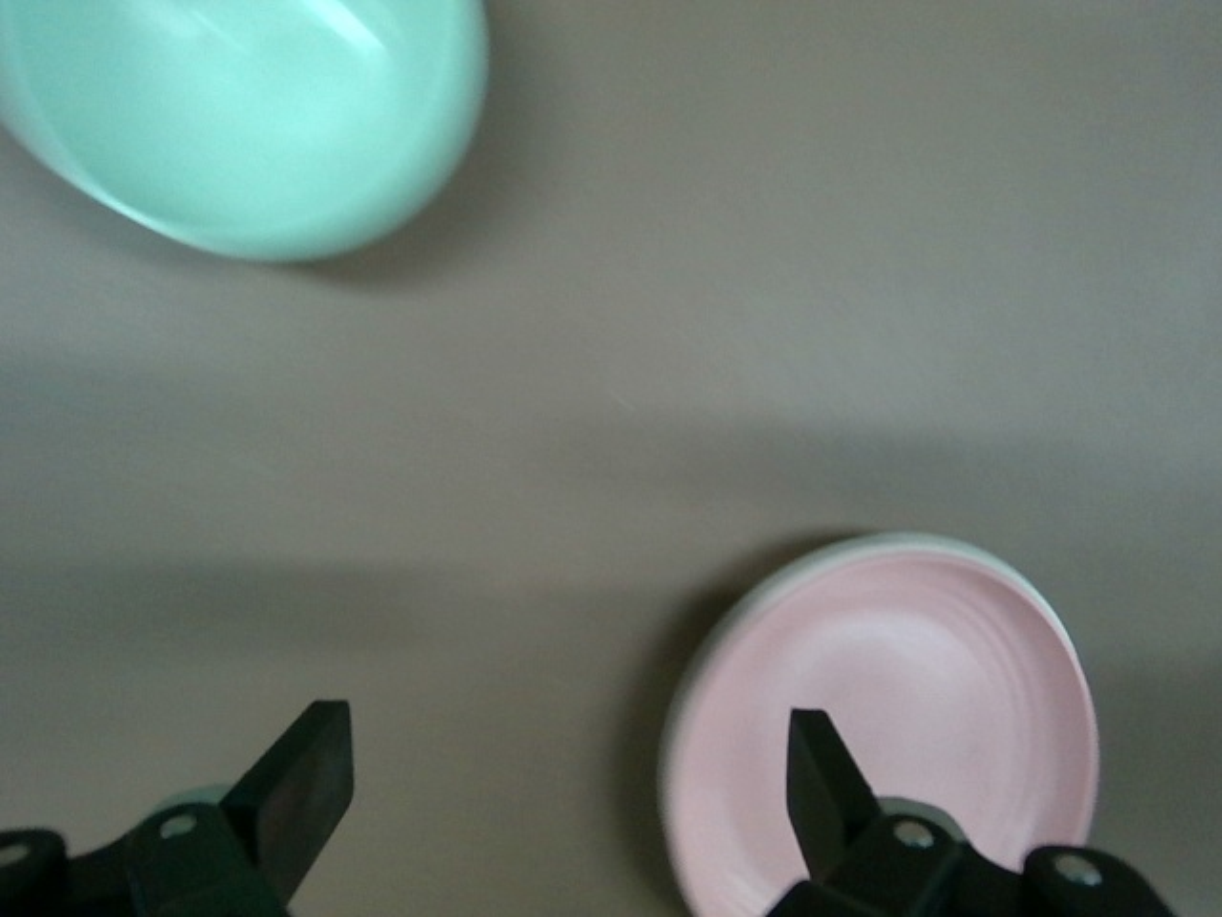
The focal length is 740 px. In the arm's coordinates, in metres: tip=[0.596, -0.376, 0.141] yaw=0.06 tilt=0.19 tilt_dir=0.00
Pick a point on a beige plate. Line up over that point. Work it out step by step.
Beige plate: pixel (682, 736)
Where the gripper would land: (527, 588)
Error right in the image ≈ 0.056 m
Error up in the image ≈ -0.054 m
Image right, in the arm's axes = (cos(yaw), sin(yaw)) = (cos(0.06), sin(0.06)) = (0.998, 0.060)
Image up, in the arm's axes = (-sin(yaw), cos(yaw)) = (-0.060, 0.998)
Move = error right · image right + error up · image up = 0.056 · (0.998, 0.060) + (-0.054) · (-0.060, 0.998) = (0.059, -0.051) m
Goal = tip + move = (0.596, -0.376) + (0.059, -0.051) = (0.655, -0.427) m
Length of the move = √(0.059² + (-0.051)²) = 0.078 m
Lined up to begin with (within 0.02 m)? 0.078 ≥ 0.02, so no
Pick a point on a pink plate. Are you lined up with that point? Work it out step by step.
Pink plate: pixel (900, 709)
Where the gripper would land: (527, 588)
Error right in the image ≈ 0.156 m
Error up in the image ≈ -0.059 m
Image right, in the arm's axes = (cos(yaw), sin(yaw)) = (cos(0.06), sin(0.06)) = (0.998, 0.060)
Image up, in the arm's axes = (-sin(yaw), cos(yaw)) = (-0.060, 0.998)
Move = error right · image right + error up · image up = 0.156 · (0.998, 0.060) + (-0.059) · (-0.060, 0.998) = (0.159, -0.050) m
Goal = tip + move = (0.596, -0.376) + (0.159, -0.050) = (0.755, -0.426) m
Length of the move = √(0.159² + (-0.050)²) = 0.167 m
Lined up (within 0.02 m)? 0.167 ≥ 0.02, so no
